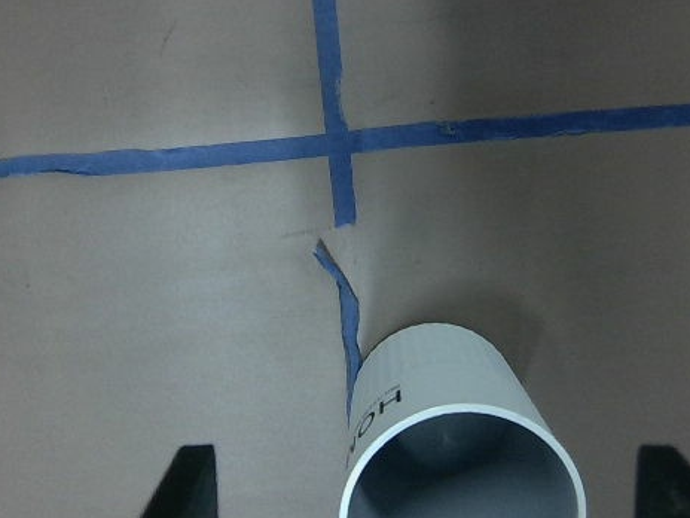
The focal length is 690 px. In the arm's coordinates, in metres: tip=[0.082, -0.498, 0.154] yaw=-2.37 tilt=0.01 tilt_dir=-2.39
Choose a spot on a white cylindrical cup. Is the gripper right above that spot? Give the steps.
White cylindrical cup: pixel (460, 480)
Spot straight below the gripper: (395, 301)
Gap right in the picture ≈ 0.028 m
Gap up in the picture ≈ -0.079 m
Picture right, in the arm's axes = (cos(yaw), sin(yaw)) = (cos(-2.37), sin(-2.37)) = (-0.717, -0.697)
Picture up, in the arm's axes = (-sin(yaw), cos(yaw)) = (0.697, -0.717)
Move = gap right × picture right + gap up × picture up = 0.028 × (-0.717, -0.697) + (-0.079) × (0.697, -0.717) = (-0.075, 0.037) m
New position = tip + move = (0.082, -0.498) + (-0.075, 0.037) = (0.007, -0.461) m
Length of the move = √((-0.075)² + 0.037²) = 0.084 m
Lined up (within 0.02 m)? 0.084 ≥ 0.02, so no
